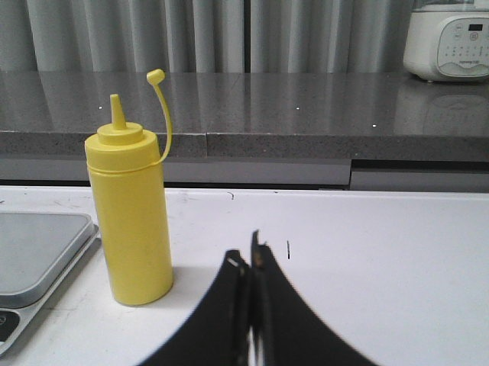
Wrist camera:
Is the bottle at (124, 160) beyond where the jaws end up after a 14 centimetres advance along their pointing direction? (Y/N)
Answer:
Y
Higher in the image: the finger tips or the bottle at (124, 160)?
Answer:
the bottle at (124, 160)
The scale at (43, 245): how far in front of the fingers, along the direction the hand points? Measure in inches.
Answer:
10.0 inches
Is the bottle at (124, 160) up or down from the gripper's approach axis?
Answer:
down
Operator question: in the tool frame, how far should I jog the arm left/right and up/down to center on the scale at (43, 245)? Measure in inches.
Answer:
8.6 inches left and 5.6 inches down
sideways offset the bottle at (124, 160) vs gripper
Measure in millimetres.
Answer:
102 millimetres left
